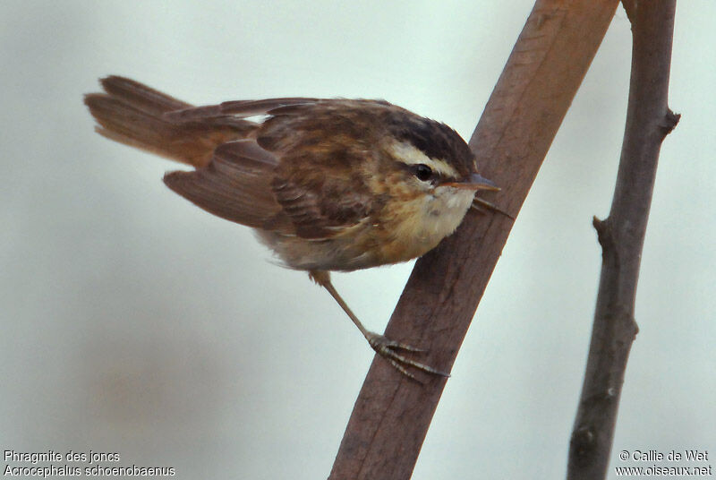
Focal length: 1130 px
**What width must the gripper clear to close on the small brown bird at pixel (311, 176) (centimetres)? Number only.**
4.2

